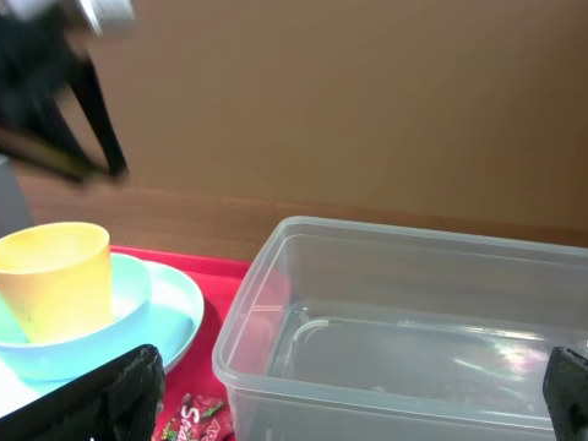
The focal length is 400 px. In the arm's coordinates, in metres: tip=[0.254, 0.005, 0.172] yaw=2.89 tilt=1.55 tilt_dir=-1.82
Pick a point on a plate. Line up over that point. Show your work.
Plate: pixel (3, 392)
Going straight down, the gripper lands: below the image
Gap right in the image ~ -0.231 m
Gap up in the image ~ 0.125 m
Image right, in the arm's axes = (cos(yaw), sin(yaw)) = (cos(2.89), sin(2.89)) = (-0.969, 0.249)
Image up, in the arm's axes = (-sin(yaw), cos(yaw)) = (-0.249, -0.969)
Move = gap right * image right + gap up * image up = -0.231 * (-0.969, 0.249) + 0.125 * (-0.249, -0.969) = (0.193, -0.179) m
New position = tip + move = (0.254, 0.005) + (0.193, -0.179) = (0.447, -0.174) m
Length of the move = sqrt(0.193**2 + (-0.179)**2) = 0.263 m
Lined up before moving (within 0.02 m)? 0.263 >= 0.02, so no
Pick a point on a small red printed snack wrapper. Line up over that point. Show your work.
Small red printed snack wrapper: pixel (201, 423)
Going straight down, the gripper lands: below the image
Gap right in the image ~ -0.085 m
Gap up in the image ~ 0.106 m
Image right, in the arm's axes = (cos(yaw), sin(yaw)) = (cos(2.89), sin(2.89)) = (-0.969, 0.249)
Image up, in the arm's axes = (-sin(yaw), cos(yaw)) = (-0.249, -0.969)
Move = gap right * image right + gap up * image up = -0.085 * (-0.969, 0.249) + 0.106 * (-0.249, -0.969) = (0.056, -0.124) m
New position = tip + move = (0.254, 0.005) + (0.056, -0.124) = (0.310, -0.119) m
Length of the move = sqrt(0.056**2 + (-0.124)**2) = 0.136 m
Lined up before moving (within 0.02 m)? 0.136 >= 0.02, so no
